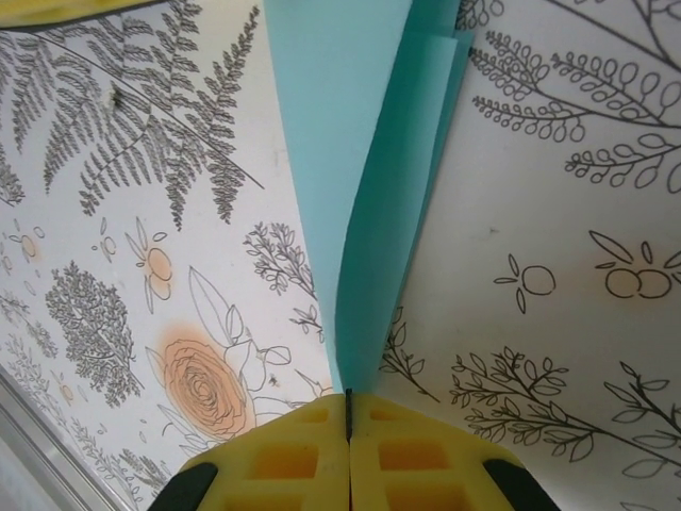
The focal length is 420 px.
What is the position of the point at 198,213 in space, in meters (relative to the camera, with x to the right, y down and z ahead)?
(-0.039, -0.011, 0.112)

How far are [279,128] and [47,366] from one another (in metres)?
0.18

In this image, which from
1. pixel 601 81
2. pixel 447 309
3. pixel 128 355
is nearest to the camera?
pixel 601 81

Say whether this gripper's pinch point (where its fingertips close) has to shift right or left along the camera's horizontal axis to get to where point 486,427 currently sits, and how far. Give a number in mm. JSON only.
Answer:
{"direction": "right", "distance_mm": 29}

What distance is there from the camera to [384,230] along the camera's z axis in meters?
0.08

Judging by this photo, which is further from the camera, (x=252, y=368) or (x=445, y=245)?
(x=252, y=368)

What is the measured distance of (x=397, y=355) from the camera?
94 mm

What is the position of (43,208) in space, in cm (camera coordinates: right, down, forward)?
(-11.1, -1.7, 15.2)

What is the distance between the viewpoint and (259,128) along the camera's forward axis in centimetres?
9.4

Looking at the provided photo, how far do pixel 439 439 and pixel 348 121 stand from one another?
60 millimetres

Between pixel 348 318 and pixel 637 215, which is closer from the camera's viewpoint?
pixel 637 215

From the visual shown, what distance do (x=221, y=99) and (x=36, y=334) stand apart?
6.43 inches

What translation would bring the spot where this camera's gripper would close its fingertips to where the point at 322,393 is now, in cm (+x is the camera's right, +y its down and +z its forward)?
(-0.7, 0.1, 1.6)

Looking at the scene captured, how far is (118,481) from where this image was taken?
0.19m

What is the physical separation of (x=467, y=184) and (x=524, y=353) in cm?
3.4

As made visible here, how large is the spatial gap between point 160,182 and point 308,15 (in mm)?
63

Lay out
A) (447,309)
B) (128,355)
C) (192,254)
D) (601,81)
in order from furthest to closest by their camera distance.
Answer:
(128,355), (192,254), (447,309), (601,81)

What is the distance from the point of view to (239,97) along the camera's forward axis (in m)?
0.09

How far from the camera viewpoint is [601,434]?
0.08 meters

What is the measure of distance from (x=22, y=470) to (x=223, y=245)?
262 millimetres

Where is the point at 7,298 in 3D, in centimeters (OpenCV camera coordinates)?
(-15.8, 2.0, 19.3)

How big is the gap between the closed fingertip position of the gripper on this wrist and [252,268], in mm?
43

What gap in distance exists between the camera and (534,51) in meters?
0.06

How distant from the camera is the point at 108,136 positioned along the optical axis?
121 millimetres

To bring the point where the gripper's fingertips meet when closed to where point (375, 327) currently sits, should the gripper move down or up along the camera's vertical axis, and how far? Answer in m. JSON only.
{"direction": "up", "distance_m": 0.020}

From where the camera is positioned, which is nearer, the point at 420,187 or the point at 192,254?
the point at 420,187

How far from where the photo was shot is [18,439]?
24.6 centimetres
